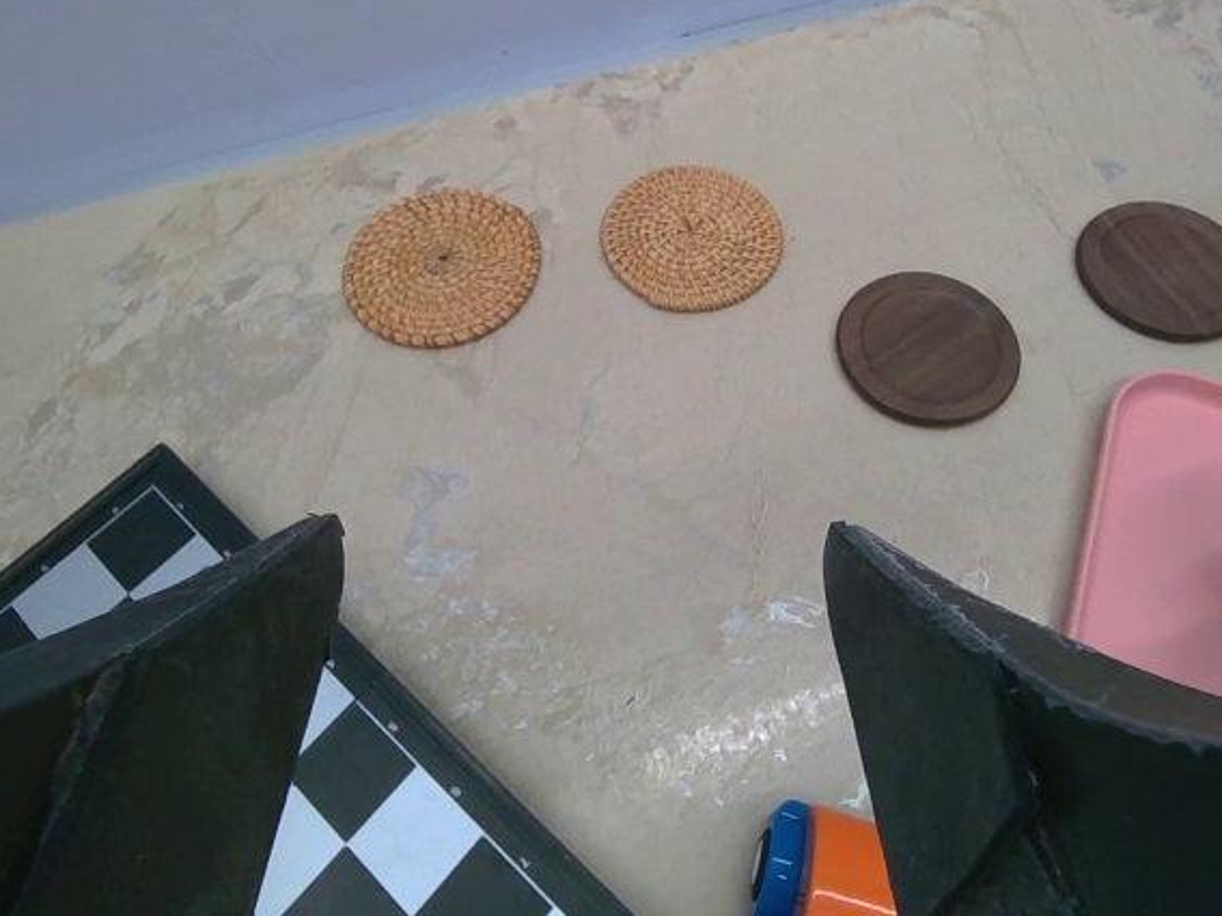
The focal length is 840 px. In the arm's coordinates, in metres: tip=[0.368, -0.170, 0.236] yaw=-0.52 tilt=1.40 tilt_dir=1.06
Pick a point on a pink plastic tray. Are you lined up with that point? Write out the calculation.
Pink plastic tray: at (1201, 464)
Where the gripper would land if lowered straight down: (634, 757)
Gap right in the picture ≈ 0.265 m
Gap up in the picture ≈ 0.122 m
Picture right, in the arm's axes = (cos(yaw), sin(yaw)) = (cos(-0.52), sin(-0.52)) = (0.868, -0.497)
Picture up, in the arm's axes = (-sin(yaw), cos(yaw)) = (0.497, 0.868)
Move = gap right × picture right + gap up × picture up = 0.265 × (0.868, -0.497) + 0.122 × (0.497, 0.868) = (0.291, -0.026) m
Target = tip + move = (0.368, -0.170) + (0.291, -0.026) = (0.659, -0.196) m
Length of the move = √(0.291² + (-0.026)²) = 0.292 m
Lined up (within 0.02 m)? 0.292 ≥ 0.02, so no
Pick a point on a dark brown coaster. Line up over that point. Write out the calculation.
Dark brown coaster: at (927, 350)
Where the gripper would land if lowered straight down: (634, 757)
Gap right in the picture ≈ 0.148 m
Gap up in the picture ≈ 0.184 m
Picture right, in the arm's axes = (cos(yaw), sin(yaw)) = (cos(-0.52), sin(-0.52)) = (0.868, -0.497)
Picture up, in the arm's axes = (-sin(yaw), cos(yaw)) = (0.497, 0.868)
Move = gap right × picture right + gap up × picture up = 0.148 × (0.868, -0.497) + 0.184 × (0.497, 0.868) = (0.220, 0.086) m
Target = tip + move = (0.368, -0.170) + (0.220, 0.086) = (0.588, -0.084) m
Length of the move = √(0.220² + 0.086²) = 0.236 m
Lined up already (within 0.02 m)? 0.236 ≥ 0.02, so no
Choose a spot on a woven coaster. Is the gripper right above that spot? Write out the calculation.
Woven coaster: at (688, 236)
Where the gripper would land if lowered straight down: (634, 757)
Gap right in the picture ≈ 0.034 m
Gap up in the picture ≈ 0.263 m
Picture right, in the arm's axes = (cos(yaw), sin(yaw)) = (cos(-0.52), sin(-0.52)) = (0.868, -0.497)
Picture up, in the arm's axes = (-sin(yaw), cos(yaw)) = (0.497, 0.868)
Move = gap right × picture right + gap up × picture up = 0.034 × (0.868, -0.497) + 0.263 × (0.497, 0.868) = (0.160, 0.211) m
Target = tip + move = (0.368, -0.170) + (0.160, 0.211) = (0.528, 0.041) m
Length of the move = √(0.160² + 0.211²) = 0.265 m
Lined up (within 0.02 m)? 0.265 ≥ 0.02, so no
